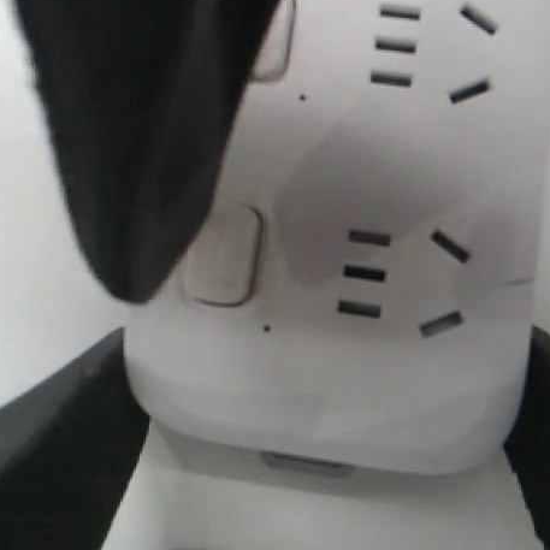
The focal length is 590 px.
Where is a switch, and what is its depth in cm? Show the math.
Position in the image: (222, 260)
Edges: (214, 305), (229, 207)
Size in pixels = sqrt((229 - 214)**2 + (305 - 207)**2) = 99 px
Physical size ~ 1.7 cm
Depth = focal length * physical size / size in pixels = 590 * 1.7 / 99 = 10.1 cm
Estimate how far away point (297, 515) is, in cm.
12.3
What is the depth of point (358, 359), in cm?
9.6
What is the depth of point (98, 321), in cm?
13.1
